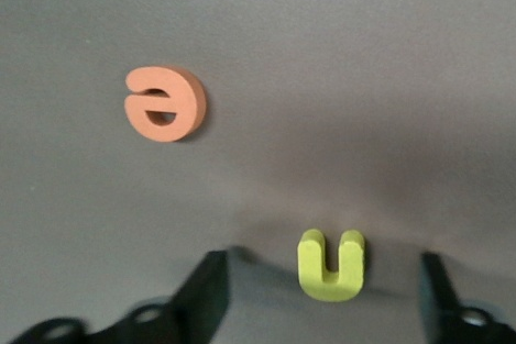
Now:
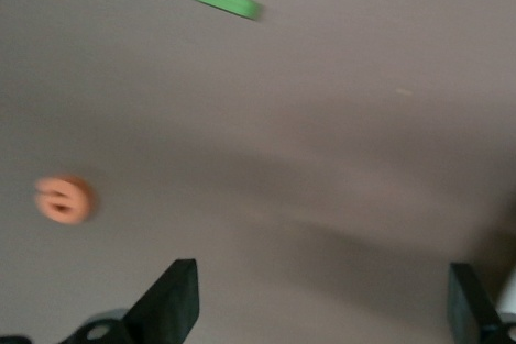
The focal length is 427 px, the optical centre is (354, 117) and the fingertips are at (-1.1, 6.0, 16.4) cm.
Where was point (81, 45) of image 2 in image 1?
out of view
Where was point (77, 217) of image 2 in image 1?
[179, 130]
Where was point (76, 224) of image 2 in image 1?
[174, 141]
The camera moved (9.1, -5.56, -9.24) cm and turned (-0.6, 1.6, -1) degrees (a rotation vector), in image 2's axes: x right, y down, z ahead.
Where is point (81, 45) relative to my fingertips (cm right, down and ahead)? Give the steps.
Match in image 1: out of view, so can't triangulate
Depth by eye ≈ 21.9 cm
Right of the camera ≈ -14.2 cm
Down from the camera ≈ -3.7 cm
Offset = (right, down, depth) − fingertips = (-14.2, -3.7, 21.9) − (-1.1, 6.0, 16.4) = (-13.1, -9.7, 5.5) cm
Between the fingers? no
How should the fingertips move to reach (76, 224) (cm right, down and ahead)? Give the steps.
Match in image 1: (174, 141)
Lens distortion: small
With the camera's turn undone = (174, 141) rotated by (0.6, -1.6, 1) degrees = (160, 133)
Disparity in y = 133 − 224 = -91 px
Pixels from centre = 133 − 117 = 16 px
Depth = (focal length × move down − pixels from centre × move ahead) ÷ disparity = (427 × (-5.56) − 16 × (-9.24)) ÷ (-91) = (-2374.12 − (-147.84)) ÷ (-91) = -2226.28 ÷ (-91) = 24.5 cm
Right of the camera ≈ -16.2 cm
Down from the camera ≈ 6.2 cm
Offset = (right, down, depth) − fingertips = (-16.2, 6.2, 24.5) − (-1.1, 6.0, 16.4) = (-15.1, 0.2, 8.1) cm
Between the fingers? no
